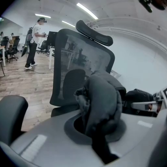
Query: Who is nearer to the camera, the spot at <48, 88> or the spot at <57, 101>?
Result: spot at <57, 101>
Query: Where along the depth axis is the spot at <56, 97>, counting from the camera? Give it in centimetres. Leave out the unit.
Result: 30.1
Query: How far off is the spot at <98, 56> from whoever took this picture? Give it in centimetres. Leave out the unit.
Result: 35.6
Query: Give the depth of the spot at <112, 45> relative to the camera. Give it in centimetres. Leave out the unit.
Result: 204.2
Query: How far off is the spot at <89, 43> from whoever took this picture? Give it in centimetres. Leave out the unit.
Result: 30.3
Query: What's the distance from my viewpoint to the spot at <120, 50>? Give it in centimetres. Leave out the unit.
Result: 178.1
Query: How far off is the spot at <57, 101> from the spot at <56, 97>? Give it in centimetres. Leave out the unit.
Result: 4.3
